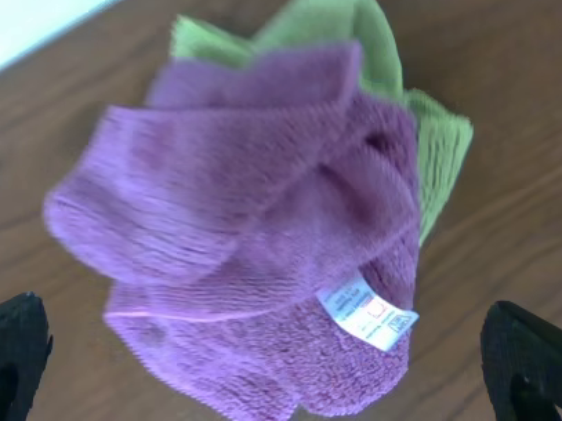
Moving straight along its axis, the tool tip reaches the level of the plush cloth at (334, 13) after 6.1 inches.
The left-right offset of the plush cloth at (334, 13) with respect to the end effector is 1.4 inches right.
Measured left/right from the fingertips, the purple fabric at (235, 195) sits 0.4 inches left.
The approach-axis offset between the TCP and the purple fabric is 3.2 inches.
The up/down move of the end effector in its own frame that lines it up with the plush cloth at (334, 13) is 2.0 inches up.
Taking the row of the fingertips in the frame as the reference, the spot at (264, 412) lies below it.
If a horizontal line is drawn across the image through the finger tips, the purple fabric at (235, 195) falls above it.
